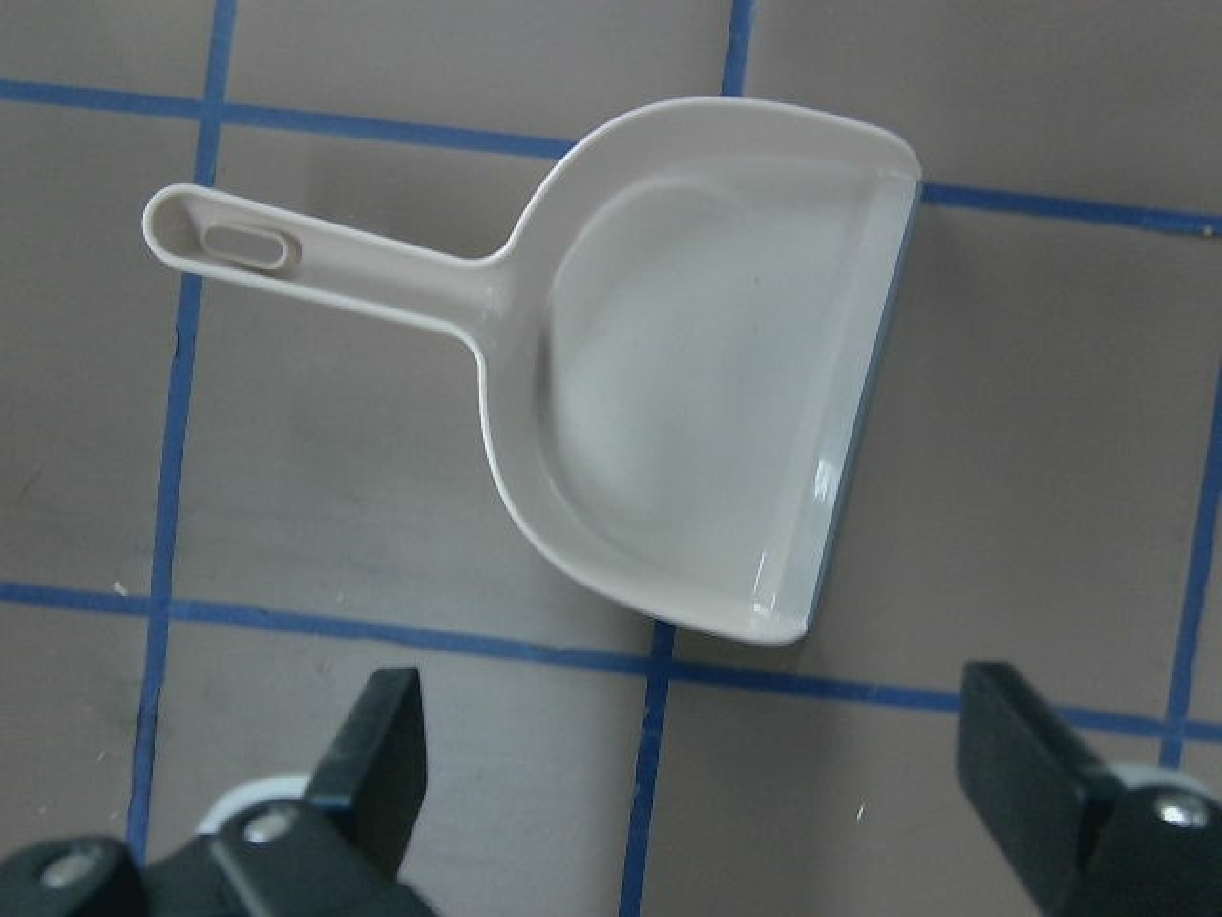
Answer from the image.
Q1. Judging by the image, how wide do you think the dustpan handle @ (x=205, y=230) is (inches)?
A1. Roughly 1.2 inches.

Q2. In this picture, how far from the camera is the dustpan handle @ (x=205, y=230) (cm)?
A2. Roughly 34.3 centimetres from the viewpoint.

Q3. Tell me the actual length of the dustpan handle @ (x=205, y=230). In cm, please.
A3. It measures roughly 13.7 centimetres.

